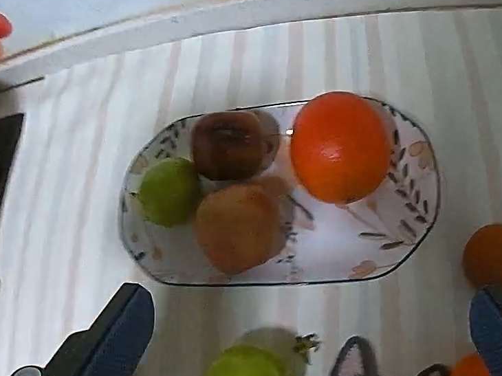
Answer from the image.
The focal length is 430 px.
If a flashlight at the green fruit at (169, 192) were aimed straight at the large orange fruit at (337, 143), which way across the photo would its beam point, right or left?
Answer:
Right.
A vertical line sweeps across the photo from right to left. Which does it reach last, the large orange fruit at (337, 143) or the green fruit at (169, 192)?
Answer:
The green fruit.
